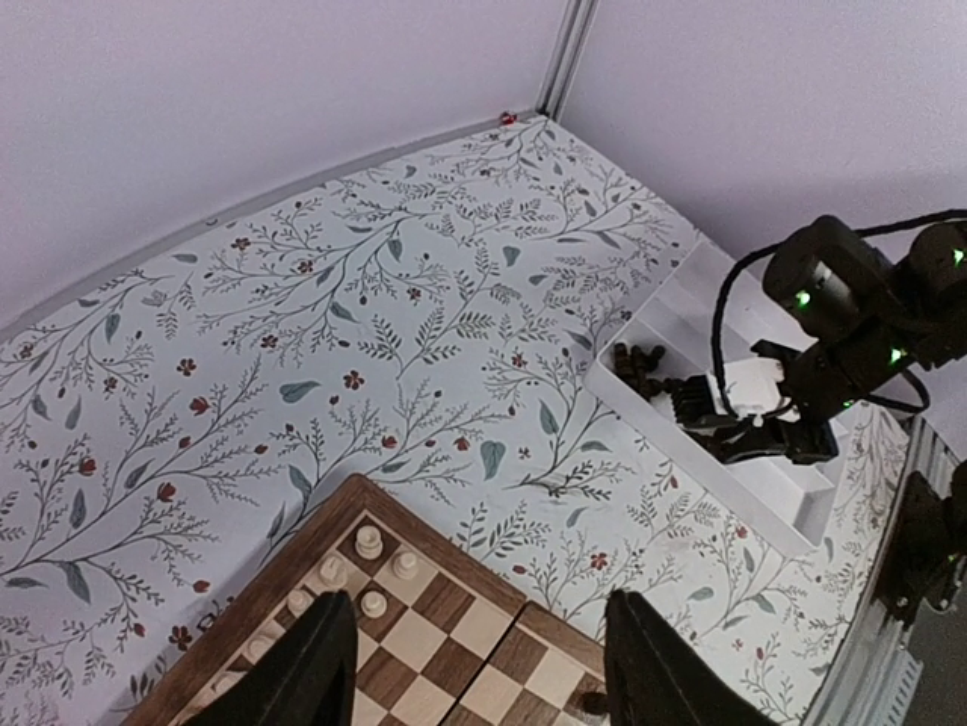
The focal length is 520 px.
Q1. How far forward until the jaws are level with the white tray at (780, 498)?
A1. 257 mm in the pointing direction.

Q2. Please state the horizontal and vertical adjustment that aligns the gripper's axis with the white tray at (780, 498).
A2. The alignment correction needed for the white tray at (780, 498) in the end effector's frame is 282 mm to the right and 213 mm down.

